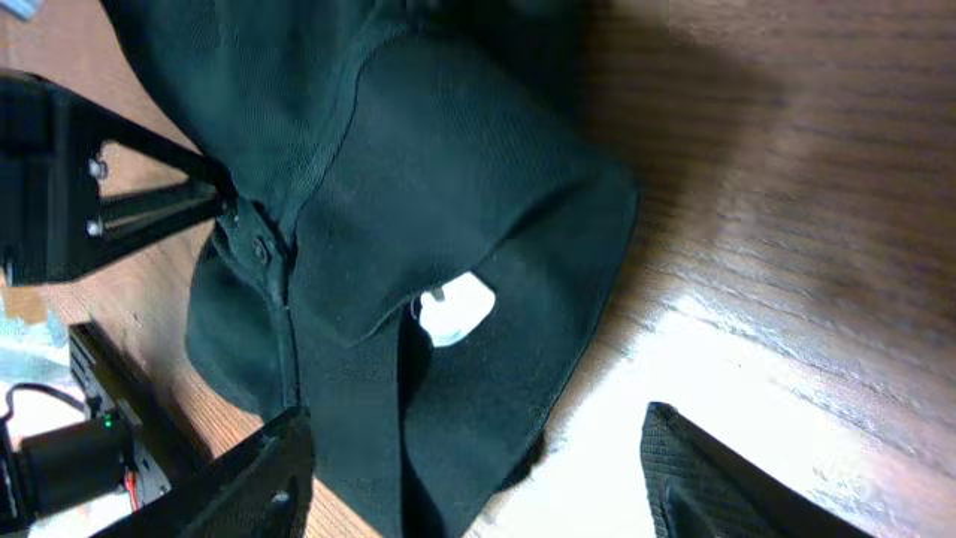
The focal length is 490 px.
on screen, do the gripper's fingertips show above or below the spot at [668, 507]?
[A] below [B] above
[B]

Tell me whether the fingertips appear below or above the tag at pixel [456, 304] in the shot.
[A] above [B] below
[B]

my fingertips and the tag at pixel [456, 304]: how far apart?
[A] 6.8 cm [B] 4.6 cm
[A]

